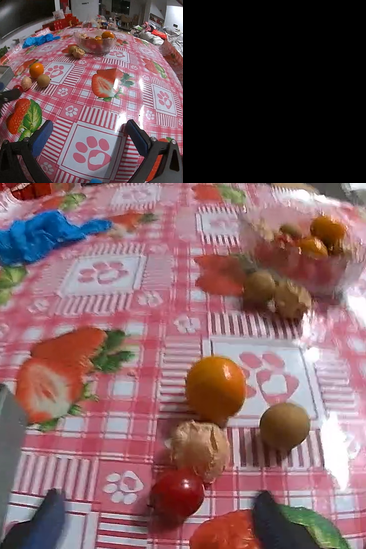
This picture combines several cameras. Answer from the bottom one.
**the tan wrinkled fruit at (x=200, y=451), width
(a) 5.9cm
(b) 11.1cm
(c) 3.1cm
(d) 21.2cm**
c

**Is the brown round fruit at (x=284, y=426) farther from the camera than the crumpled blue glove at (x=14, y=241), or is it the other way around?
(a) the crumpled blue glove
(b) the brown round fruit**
a

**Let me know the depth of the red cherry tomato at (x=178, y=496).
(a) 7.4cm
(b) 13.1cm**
b

